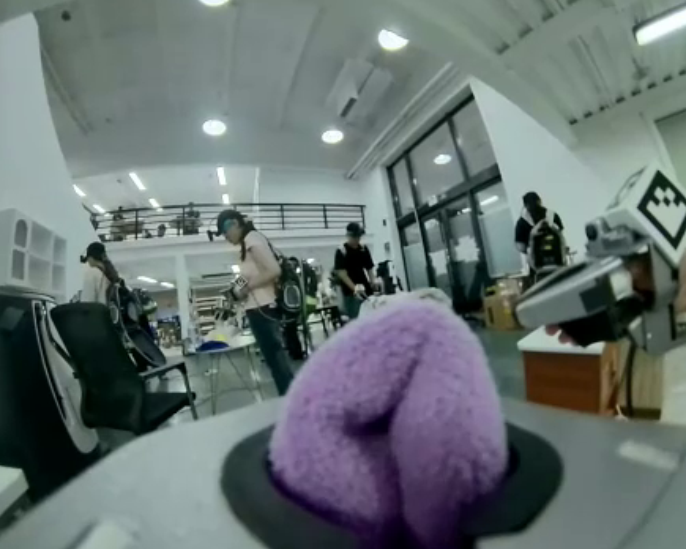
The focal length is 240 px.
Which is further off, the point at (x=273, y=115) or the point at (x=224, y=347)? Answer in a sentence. Comparing the point at (x=224, y=347) and the point at (x=273, y=115), the more distant object is the point at (x=273, y=115).
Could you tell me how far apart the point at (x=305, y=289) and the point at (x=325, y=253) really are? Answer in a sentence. The 3D distance between the point at (x=305, y=289) and the point at (x=325, y=253) comes to 17.4 feet.
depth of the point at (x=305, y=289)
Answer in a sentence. Looking through the camera, the point at (x=305, y=289) is about 5.6 feet away.
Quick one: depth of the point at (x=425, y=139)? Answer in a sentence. Relative to the camera, the point at (x=425, y=139) sits at a depth of 17.7 feet.
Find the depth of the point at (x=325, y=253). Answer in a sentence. The distance from the camera to the point at (x=325, y=253) is 22.8 feet.
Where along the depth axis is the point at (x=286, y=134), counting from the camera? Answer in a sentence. Judging by eye, the point at (x=286, y=134) is 20.8 feet from the camera.
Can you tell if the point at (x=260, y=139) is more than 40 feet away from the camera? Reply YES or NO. NO
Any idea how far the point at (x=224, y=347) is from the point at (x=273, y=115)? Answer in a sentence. The distance separating the point at (x=224, y=347) and the point at (x=273, y=115) is roughly 20.4 feet.
